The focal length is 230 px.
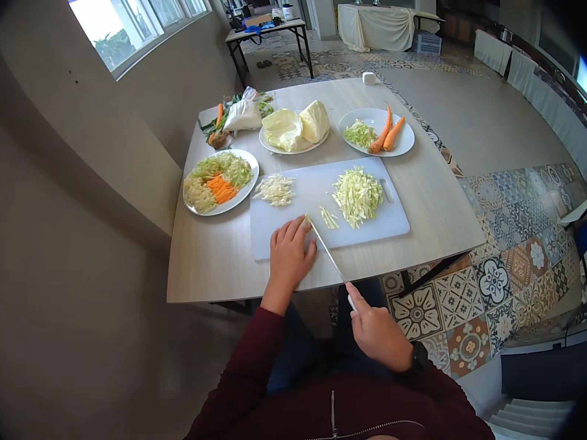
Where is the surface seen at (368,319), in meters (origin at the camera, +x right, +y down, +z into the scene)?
(0.112, 0.145, 0.297)

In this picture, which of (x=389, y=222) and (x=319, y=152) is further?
(x=319, y=152)

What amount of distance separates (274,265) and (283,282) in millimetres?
44

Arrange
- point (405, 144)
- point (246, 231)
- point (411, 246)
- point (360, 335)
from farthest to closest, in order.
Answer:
point (405, 144) > point (246, 231) > point (411, 246) > point (360, 335)

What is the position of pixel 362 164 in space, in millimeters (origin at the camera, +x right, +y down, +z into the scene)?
(181, -144, 556)

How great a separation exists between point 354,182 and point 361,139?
6.24 inches

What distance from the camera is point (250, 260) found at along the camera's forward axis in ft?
1.58

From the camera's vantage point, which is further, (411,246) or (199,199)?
(199,199)

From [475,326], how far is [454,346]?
0.577 ft

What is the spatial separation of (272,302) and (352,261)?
0.589 ft

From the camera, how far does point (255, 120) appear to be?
0.67 m

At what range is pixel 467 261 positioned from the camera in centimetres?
104.1

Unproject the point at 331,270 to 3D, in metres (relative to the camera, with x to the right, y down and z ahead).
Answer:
(0.078, 0.101, 0.445)

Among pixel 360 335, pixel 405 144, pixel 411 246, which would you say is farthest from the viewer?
pixel 405 144

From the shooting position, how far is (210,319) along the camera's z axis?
33.67 inches

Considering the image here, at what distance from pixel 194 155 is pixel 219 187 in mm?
253

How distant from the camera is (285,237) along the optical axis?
440mm

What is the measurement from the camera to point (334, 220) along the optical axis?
48.4 cm

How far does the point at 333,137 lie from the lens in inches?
24.62

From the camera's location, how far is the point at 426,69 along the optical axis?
2.23 meters

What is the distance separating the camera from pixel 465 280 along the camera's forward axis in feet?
3.20

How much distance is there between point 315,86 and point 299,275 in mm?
775
